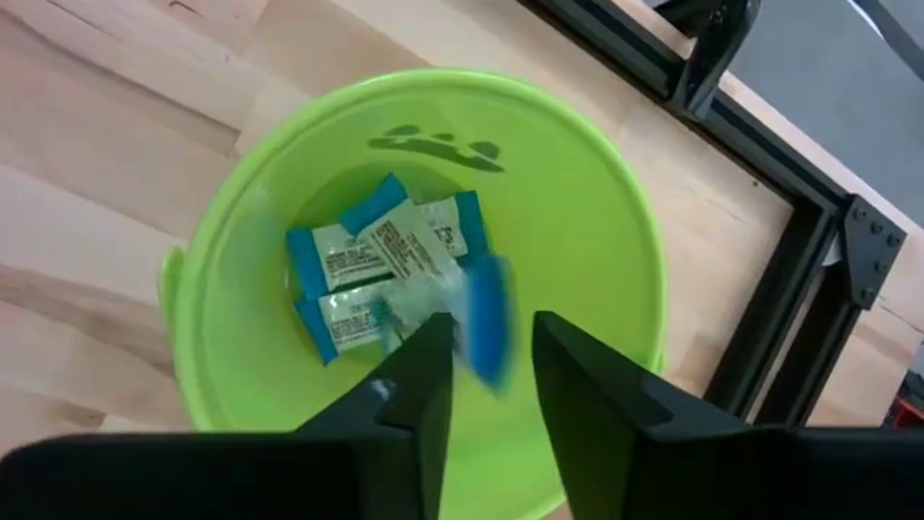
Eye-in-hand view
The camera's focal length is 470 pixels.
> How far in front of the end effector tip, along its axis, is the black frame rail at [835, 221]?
7.8 in more.
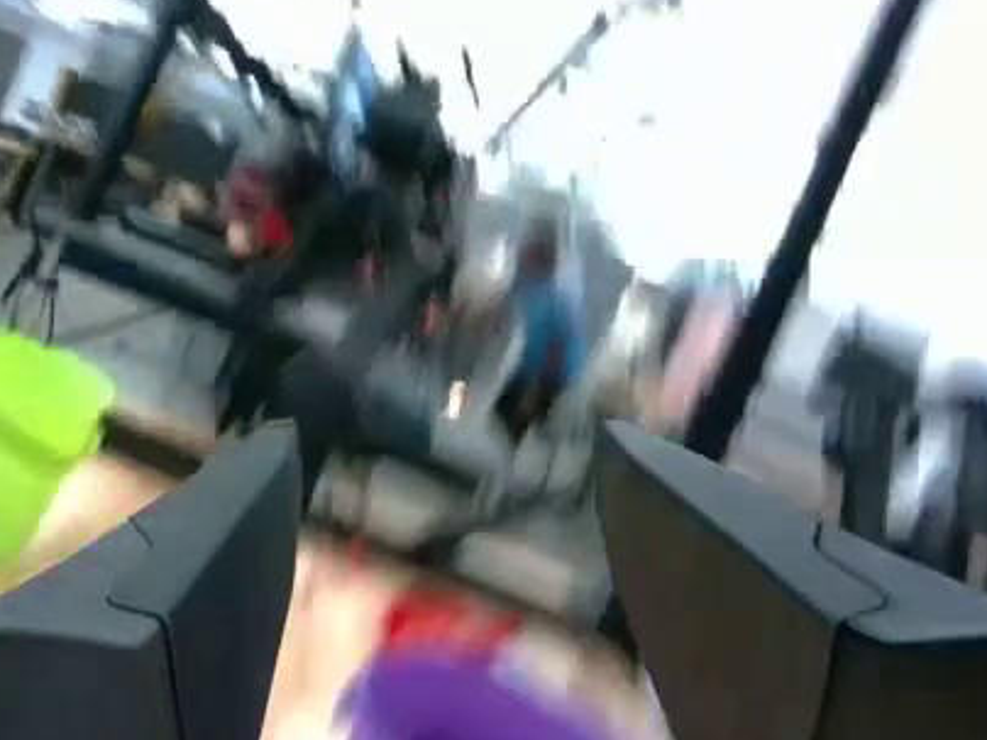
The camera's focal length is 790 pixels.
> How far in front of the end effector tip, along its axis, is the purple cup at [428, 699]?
7.3 in more.
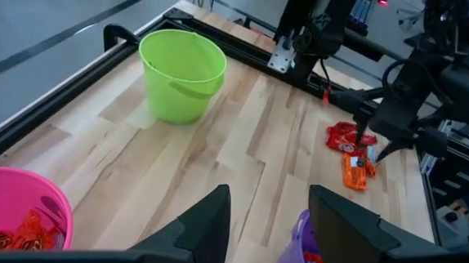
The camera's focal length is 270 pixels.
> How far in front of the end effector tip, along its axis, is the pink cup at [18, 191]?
5.4 in more.
